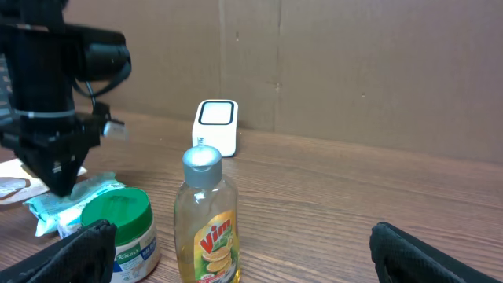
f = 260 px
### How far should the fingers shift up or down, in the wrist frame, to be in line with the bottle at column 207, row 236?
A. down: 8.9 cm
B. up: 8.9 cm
A.

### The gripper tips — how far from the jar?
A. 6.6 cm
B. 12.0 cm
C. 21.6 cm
C.

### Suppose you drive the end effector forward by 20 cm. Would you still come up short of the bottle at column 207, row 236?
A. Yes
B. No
B.

